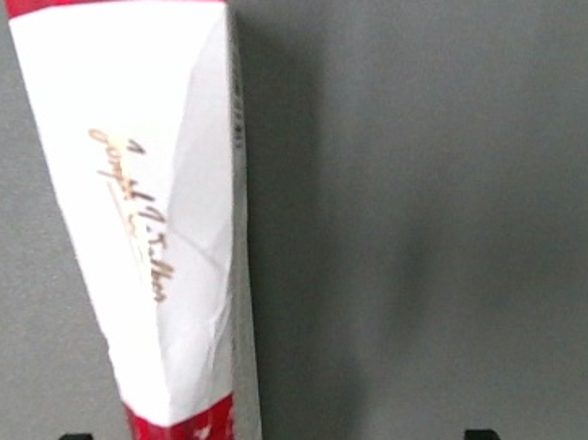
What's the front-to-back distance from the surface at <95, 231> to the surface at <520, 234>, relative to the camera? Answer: Approximately 11.2 centimetres.
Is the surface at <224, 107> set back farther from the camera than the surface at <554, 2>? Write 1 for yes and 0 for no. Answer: 0
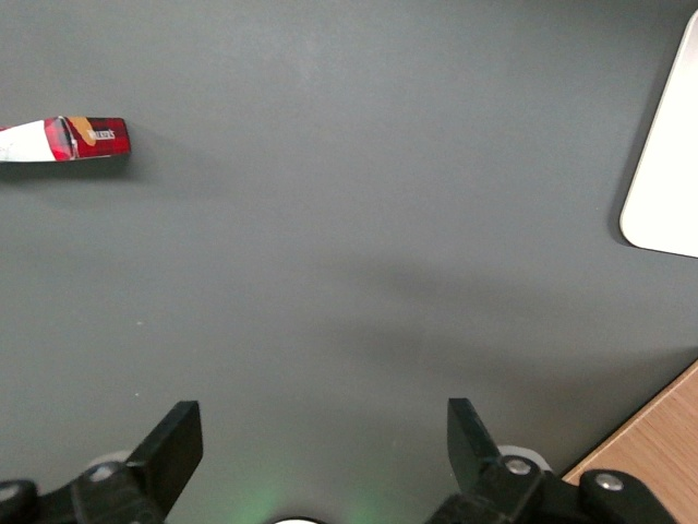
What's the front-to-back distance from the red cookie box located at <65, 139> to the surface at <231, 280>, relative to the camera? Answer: Approximately 13.5 centimetres.
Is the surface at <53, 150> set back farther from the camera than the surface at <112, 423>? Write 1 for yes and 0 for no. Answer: 0
